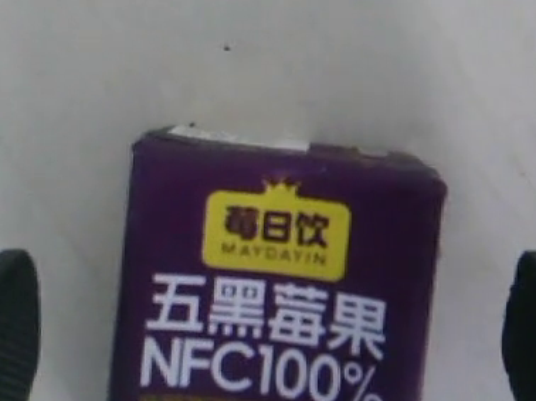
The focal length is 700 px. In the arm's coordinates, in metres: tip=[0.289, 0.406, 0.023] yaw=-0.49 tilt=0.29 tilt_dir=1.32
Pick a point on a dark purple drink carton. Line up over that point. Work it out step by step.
Dark purple drink carton: pixel (275, 313)
Spot straight below the gripper: (277, 297)
Error right in the image ≈ 0.000 m
Error up in the image ≈ 0.001 m
Image right, in the arm's axes = (cos(yaw), sin(yaw)) = (cos(-0.49), sin(-0.49)) = (0.882, -0.471)
Image up, in the arm's axes = (-sin(yaw), cos(yaw)) = (0.471, 0.882)
Move = error right × image right + error up × image up = 0.000 × (0.882, -0.471) + 0.001 × (0.471, 0.882) = (0.000, 0.001) m
New position = tip + move = (0.289, 0.406) + (0.000, 0.001) = (0.289, 0.407) m
Length of the move = √(0.000² + 0.001²) = 0.001 m
Already lined up (within 0.02 m)? 0.001 < 0.02, so yes
